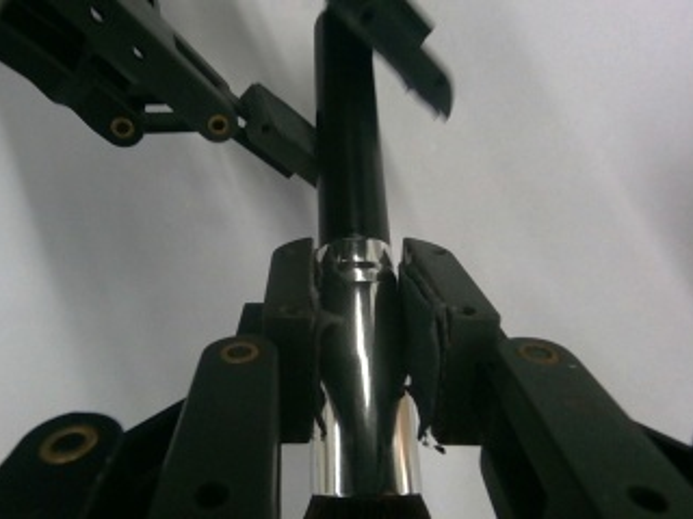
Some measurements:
From the viewpoint of this photo, point (254, 208) is 6.6 inches away.
In camera coordinates, the black handle located at (349, 141) has a depth of 4.0 inches.
Judging by eye, the chrome collar located at (360, 325) is 3.6 inches from the camera.
The range from the camera to point (438, 29) is 7.1 inches.
